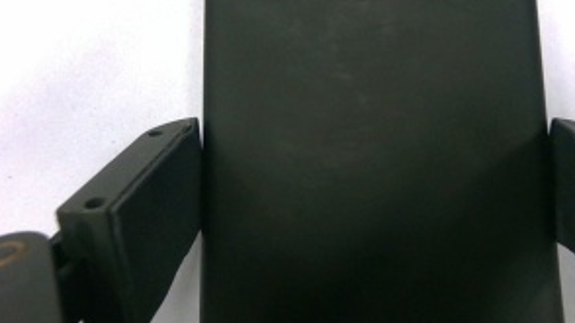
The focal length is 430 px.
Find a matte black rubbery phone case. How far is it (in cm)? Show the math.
Location: (380, 202)
Edges: (206, 111), (544, 111)
Size in pixels = 544 - 206 = 338 px
Actual size: about 7.1 cm
Distance = focal length * actual size / size in pixels = 430 * 7.1 / 338 = 9.0 cm
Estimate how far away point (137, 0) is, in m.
0.11
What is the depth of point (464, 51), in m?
0.09
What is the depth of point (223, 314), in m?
0.09
